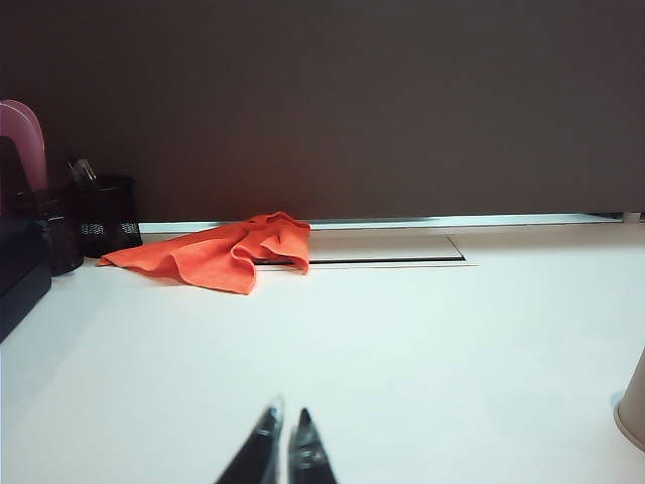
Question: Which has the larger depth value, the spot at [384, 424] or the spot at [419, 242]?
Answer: The spot at [419, 242].

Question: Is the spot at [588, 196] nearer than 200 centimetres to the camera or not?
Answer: Yes.

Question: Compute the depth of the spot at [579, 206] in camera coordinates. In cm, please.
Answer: 72.4 centimetres.

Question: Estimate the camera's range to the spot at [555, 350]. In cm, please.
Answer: 42.7 centimetres.

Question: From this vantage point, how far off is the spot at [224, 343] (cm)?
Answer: 44.4 centimetres.

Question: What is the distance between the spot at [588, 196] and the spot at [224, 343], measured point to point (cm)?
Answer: 59.8 centimetres.

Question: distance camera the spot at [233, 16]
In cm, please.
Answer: 59.3 centimetres.

